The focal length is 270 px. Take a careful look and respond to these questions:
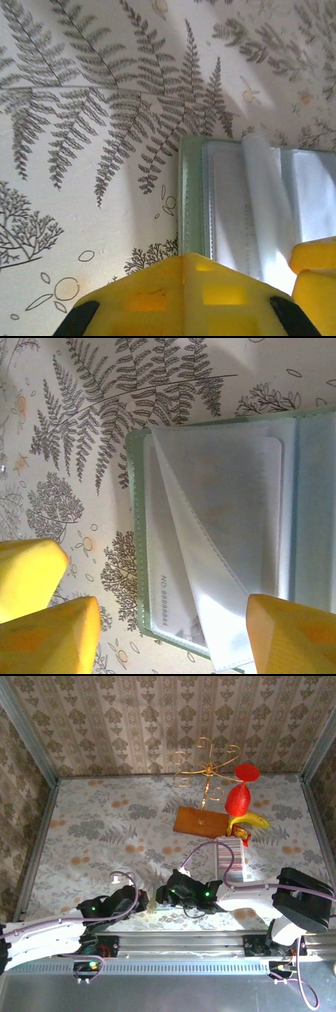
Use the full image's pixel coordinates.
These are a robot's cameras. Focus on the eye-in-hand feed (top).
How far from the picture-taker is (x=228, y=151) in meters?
0.145

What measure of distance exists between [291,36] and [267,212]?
0.469 feet

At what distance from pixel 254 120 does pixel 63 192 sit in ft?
0.398

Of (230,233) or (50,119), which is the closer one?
(50,119)

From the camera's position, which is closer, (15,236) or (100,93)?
(15,236)

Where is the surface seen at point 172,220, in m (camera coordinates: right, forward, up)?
(0.002, 0.134, -0.026)

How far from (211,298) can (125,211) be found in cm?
6.0

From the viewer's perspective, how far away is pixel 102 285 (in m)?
0.114

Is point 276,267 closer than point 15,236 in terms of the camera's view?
No

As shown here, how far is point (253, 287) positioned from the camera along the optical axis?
0.067 metres

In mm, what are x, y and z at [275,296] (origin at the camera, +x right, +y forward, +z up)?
(26, 63, -30)

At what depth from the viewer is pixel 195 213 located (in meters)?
0.130

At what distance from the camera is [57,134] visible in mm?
112

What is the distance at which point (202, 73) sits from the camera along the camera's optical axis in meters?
0.155

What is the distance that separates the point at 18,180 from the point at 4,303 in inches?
1.71

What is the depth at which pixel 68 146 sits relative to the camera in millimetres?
114

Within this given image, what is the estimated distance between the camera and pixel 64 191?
11.1cm
